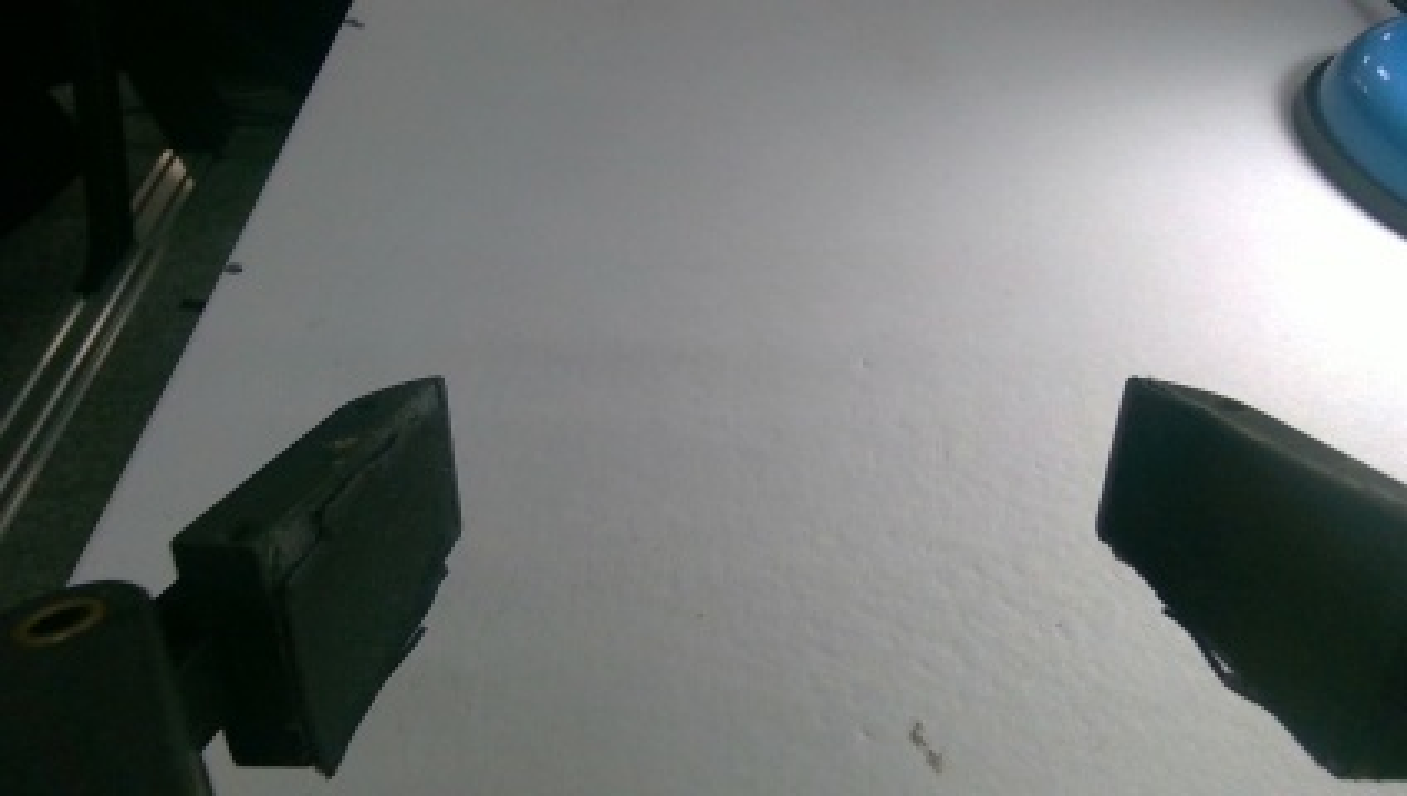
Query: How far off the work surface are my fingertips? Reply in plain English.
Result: The tips are 4.5 centimeters up.
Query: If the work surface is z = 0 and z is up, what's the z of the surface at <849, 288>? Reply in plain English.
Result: Its height is 0.0 centimeters.
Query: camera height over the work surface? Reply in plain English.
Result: It's 13.5 centimeters up.
